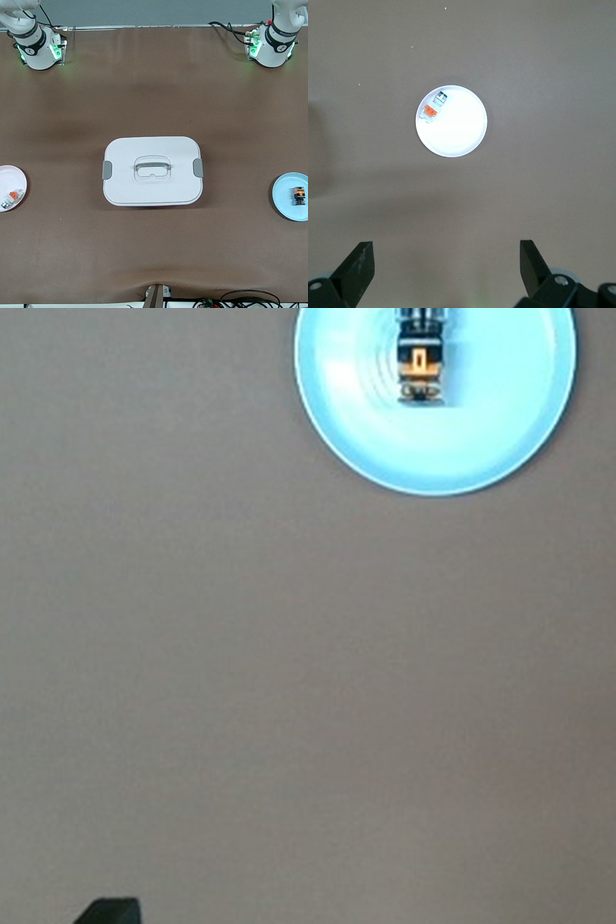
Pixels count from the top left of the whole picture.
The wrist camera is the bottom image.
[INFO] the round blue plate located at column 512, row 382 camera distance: 59.9 cm
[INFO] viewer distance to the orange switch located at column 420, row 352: 58.6 cm
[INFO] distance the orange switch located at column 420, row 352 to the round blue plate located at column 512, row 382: 6.7 cm
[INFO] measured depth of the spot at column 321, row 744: 68.3 cm
